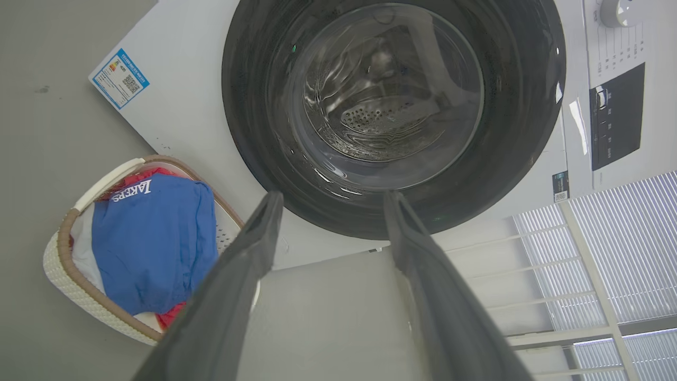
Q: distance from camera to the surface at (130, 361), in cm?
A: 41.5
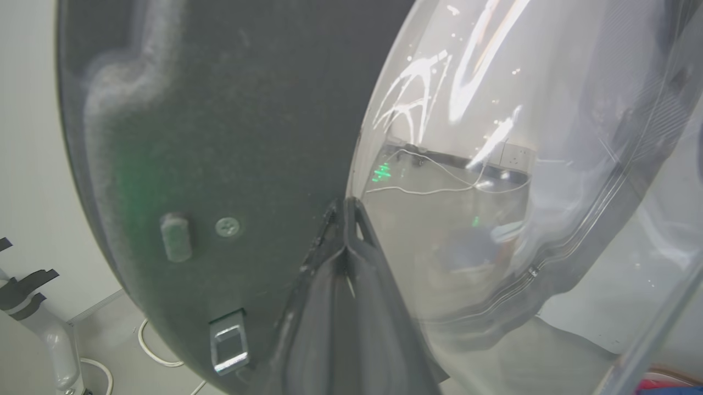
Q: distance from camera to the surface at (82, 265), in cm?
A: 67.7
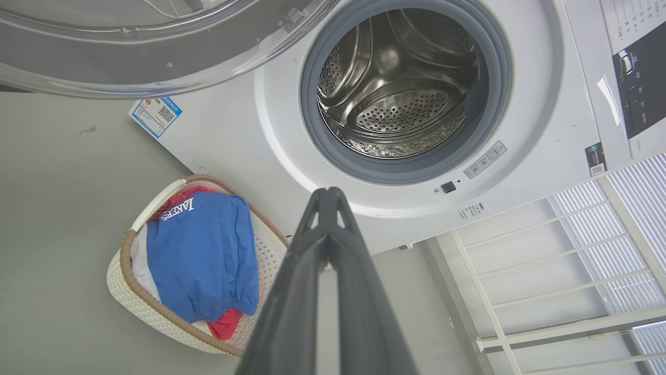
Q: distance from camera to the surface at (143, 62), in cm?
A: 24.7
